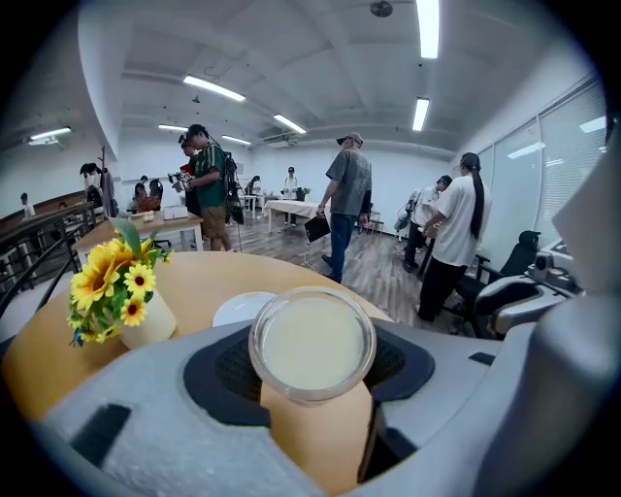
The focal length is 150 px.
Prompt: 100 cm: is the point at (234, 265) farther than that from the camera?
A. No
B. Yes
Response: A

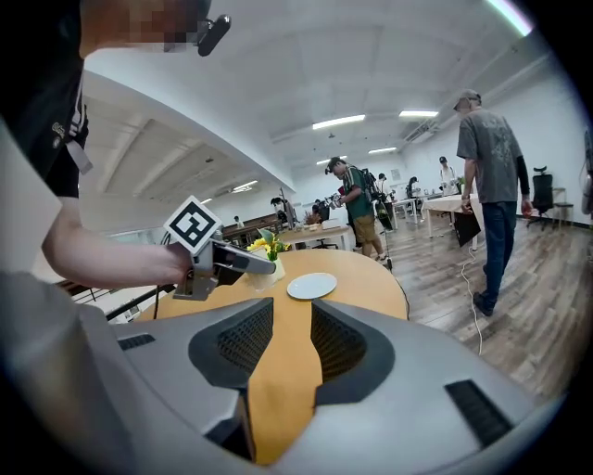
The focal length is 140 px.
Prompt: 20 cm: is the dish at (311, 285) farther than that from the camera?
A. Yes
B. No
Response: A

